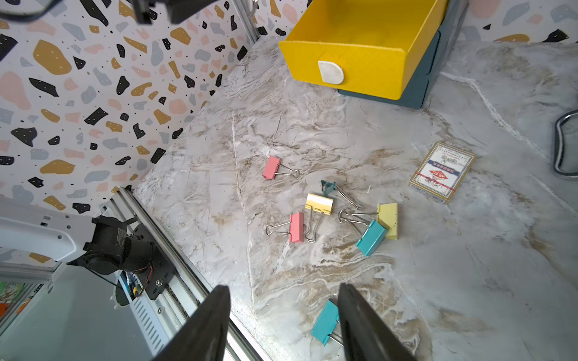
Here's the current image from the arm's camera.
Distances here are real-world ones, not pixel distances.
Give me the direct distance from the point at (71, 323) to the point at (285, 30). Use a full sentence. A string stretched from the point at (71, 323) to the point at (285, 30) would measure 100.5 centimeters.
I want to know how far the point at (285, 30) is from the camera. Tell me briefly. The depth of the point at (285, 30) is 73.6 centimeters.
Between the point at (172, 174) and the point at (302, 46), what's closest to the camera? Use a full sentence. The point at (172, 174) and the point at (302, 46) differ in depth, and the closer of them is the point at (302, 46).
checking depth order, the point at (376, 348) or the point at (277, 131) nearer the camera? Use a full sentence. Looking at the point at (376, 348) and the point at (277, 131), what sits nearer the lens is the point at (376, 348).
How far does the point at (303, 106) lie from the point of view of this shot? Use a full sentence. The point at (303, 106) lies at roughly 53.5 centimeters from the camera.
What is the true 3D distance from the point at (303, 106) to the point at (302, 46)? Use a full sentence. The distance of the point at (303, 106) from the point at (302, 46) is about 25.0 centimeters.
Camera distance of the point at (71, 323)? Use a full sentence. Measured from the camera, the point at (71, 323) is 48.1 centimeters away.
